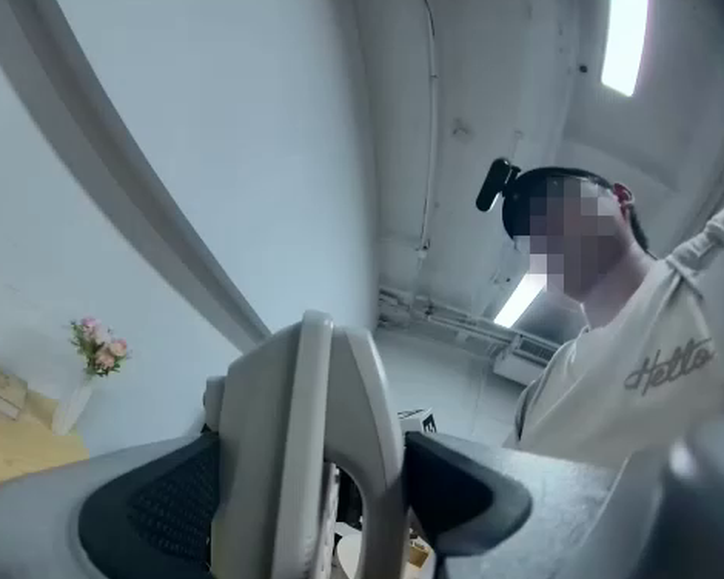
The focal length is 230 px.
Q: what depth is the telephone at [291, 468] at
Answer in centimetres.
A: 5.4 centimetres
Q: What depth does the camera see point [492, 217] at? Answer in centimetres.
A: 195.9 centimetres
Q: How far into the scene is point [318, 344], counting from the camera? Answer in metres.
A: 0.078 metres
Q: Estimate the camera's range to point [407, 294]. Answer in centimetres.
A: 288.1 centimetres
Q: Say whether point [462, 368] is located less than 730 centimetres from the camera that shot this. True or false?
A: True
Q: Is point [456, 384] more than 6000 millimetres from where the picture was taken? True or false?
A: False
